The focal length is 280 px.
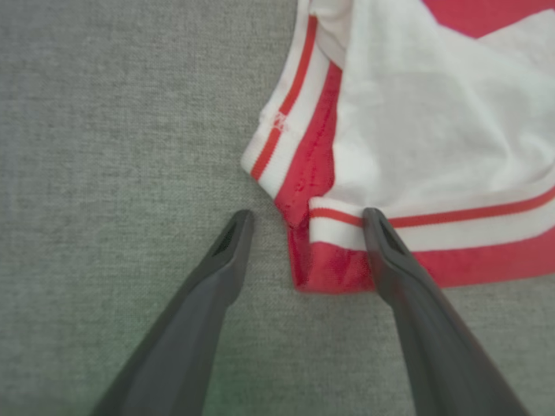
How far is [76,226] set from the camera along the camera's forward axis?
9.3cm

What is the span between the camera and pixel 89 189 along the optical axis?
0.308 feet

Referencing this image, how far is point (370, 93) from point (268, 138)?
0.04 m

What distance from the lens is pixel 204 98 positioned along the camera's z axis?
0.319 feet

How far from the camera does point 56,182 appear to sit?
9.4 centimetres

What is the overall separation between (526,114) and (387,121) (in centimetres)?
5.4

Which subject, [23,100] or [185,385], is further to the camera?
[23,100]

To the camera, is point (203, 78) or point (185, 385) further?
point (203, 78)

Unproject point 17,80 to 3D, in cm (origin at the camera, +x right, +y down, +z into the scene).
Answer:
(-9.0, -4.4, 9.7)

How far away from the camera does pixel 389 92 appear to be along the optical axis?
0.09 metres

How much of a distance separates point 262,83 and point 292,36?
0.072 ft

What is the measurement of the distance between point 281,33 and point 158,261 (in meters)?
0.09

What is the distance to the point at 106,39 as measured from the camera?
0.10 meters

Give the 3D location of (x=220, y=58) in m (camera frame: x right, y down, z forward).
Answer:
(-0.020, -0.053, 0.099)

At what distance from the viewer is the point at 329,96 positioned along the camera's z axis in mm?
97

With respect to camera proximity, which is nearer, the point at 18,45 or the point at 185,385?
the point at 185,385

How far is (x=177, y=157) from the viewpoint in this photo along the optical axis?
9.5 cm

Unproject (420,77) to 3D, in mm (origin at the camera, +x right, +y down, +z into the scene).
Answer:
(47, -43, 88)

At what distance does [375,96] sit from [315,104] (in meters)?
0.02

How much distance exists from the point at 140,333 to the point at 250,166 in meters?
0.06

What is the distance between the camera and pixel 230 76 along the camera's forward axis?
0.10 meters
